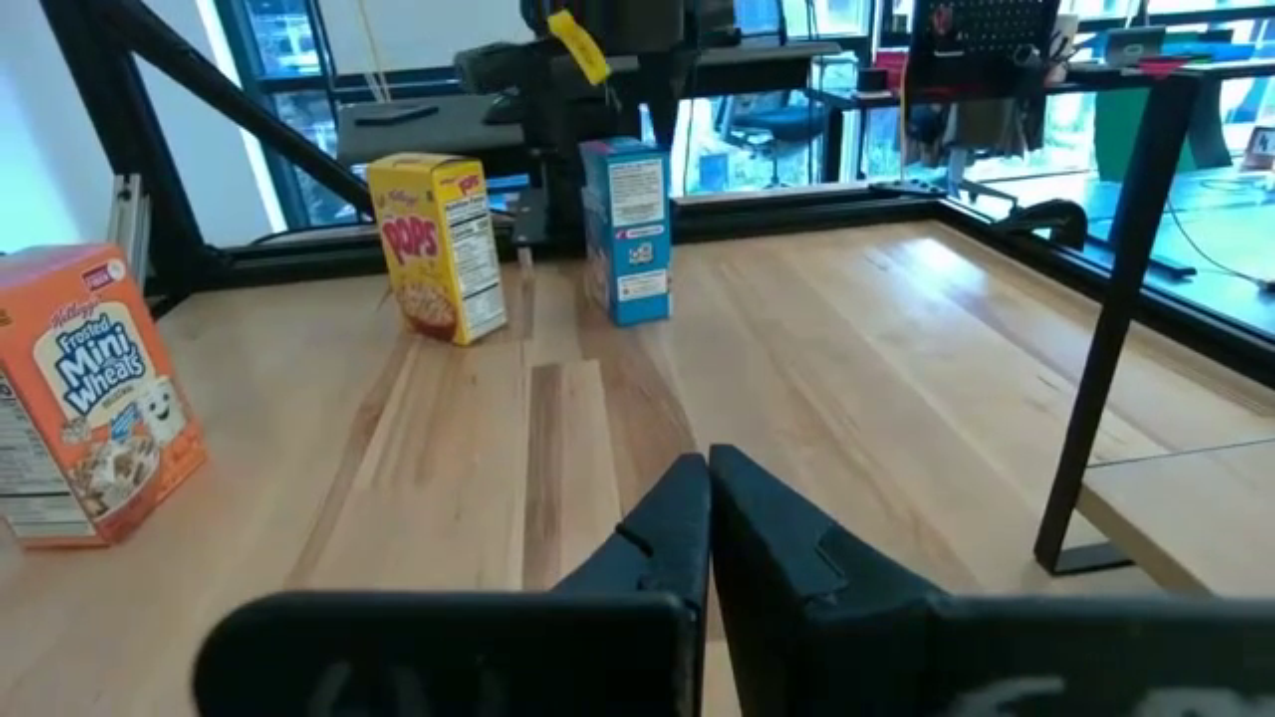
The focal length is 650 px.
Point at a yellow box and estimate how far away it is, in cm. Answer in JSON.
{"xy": [427, 188], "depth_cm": 41.0}
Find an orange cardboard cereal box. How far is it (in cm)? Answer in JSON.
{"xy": [100, 429], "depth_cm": 28.7}
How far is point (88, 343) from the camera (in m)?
0.281
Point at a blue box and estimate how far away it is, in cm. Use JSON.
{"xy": [626, 166], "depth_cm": 42.3}
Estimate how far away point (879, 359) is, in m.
0.411
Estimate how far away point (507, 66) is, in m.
0.383
